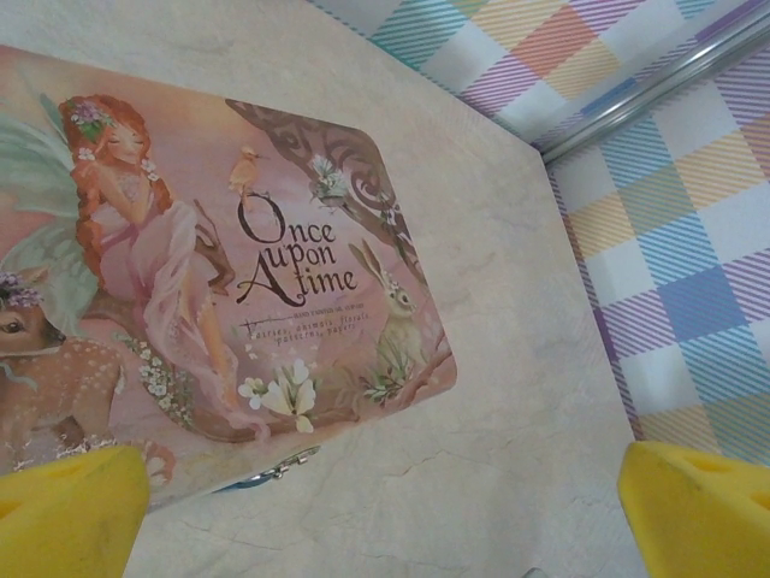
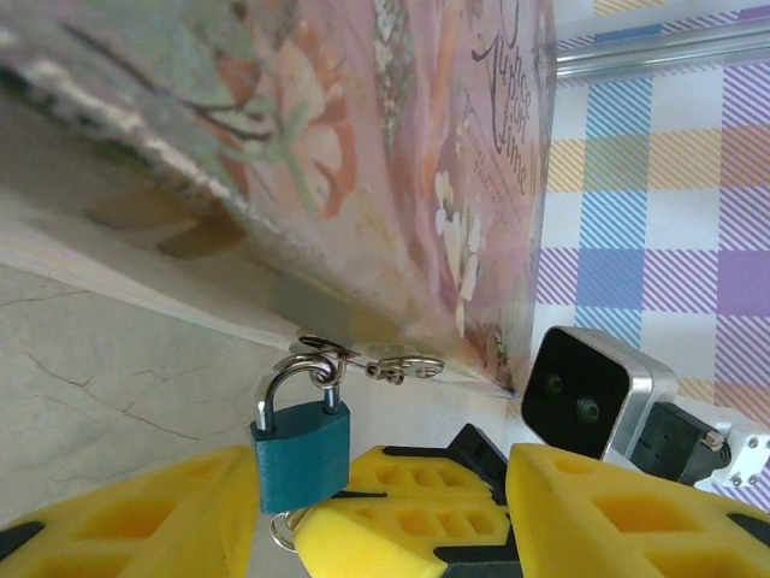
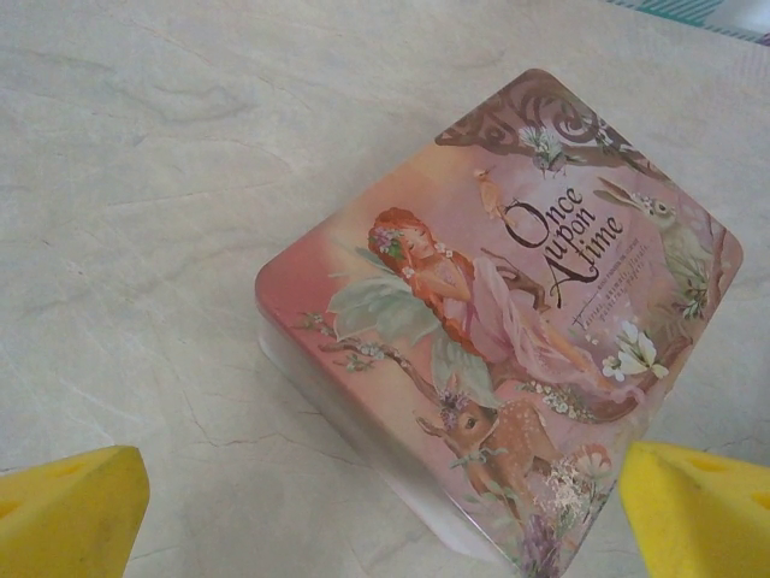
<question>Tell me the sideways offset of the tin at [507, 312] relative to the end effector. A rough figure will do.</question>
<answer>6 centimeters right</answer>
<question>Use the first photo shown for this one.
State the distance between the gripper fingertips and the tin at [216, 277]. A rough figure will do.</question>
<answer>13 centimeters</answer>
